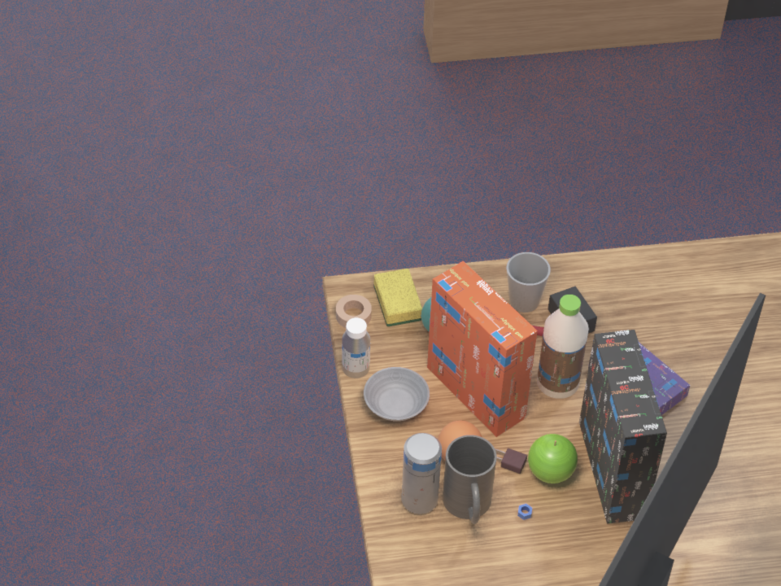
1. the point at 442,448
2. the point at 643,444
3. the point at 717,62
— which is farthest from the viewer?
the point at 717,62

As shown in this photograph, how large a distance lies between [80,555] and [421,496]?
128.0 cm

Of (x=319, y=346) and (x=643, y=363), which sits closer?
(x=643, y=363)

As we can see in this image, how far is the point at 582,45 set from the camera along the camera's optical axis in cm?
456.4

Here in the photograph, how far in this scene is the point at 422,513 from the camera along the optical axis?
2.548 m

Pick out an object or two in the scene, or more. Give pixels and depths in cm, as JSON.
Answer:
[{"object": "bottle", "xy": [355, 349], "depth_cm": 265.4}]

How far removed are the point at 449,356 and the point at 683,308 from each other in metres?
0.420

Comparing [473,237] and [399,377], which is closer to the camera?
[399,377]

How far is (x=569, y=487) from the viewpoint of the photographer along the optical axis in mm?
2587

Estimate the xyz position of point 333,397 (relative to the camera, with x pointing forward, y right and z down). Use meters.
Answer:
(3.845, -0.123, 0.227)

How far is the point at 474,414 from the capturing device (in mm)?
2666

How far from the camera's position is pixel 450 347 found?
2625 mm

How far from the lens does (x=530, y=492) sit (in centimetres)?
258.0

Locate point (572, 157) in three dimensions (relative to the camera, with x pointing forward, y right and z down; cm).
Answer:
(433.1, 44.4, -33.1)

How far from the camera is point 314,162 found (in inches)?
169.31

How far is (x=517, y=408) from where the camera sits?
2.625m

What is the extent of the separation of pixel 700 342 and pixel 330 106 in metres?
1.857

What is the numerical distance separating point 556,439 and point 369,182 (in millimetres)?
1786
